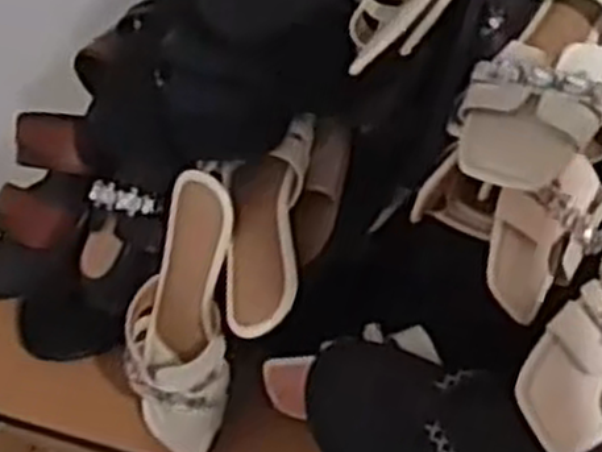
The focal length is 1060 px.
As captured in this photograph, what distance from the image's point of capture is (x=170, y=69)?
77.8cm

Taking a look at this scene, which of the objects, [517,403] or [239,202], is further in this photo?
[239,202]

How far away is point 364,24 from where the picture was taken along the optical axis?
0.750 metres

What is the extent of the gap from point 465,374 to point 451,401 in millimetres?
22

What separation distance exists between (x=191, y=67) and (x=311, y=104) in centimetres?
9.3

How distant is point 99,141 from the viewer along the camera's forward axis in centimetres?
91.8

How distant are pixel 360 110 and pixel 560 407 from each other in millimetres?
263

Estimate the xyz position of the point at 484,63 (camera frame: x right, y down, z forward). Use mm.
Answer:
(130, -114, 737)

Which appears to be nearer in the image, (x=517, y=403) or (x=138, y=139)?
(x=517, y=403)

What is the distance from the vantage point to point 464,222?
0.803m

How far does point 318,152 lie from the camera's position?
782 mm

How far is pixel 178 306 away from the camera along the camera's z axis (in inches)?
31.93

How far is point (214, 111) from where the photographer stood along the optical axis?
2.588 ft

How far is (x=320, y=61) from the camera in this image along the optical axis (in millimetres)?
794

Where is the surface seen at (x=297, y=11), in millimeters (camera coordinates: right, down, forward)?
(-2, -160, 790)

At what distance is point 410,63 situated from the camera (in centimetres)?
78.5

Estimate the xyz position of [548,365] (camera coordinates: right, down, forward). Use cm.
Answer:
(16.8, 9.4, 70.1)

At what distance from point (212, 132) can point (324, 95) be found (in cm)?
8.8

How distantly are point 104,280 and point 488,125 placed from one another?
0.323 m

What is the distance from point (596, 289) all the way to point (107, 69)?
0.465 metres
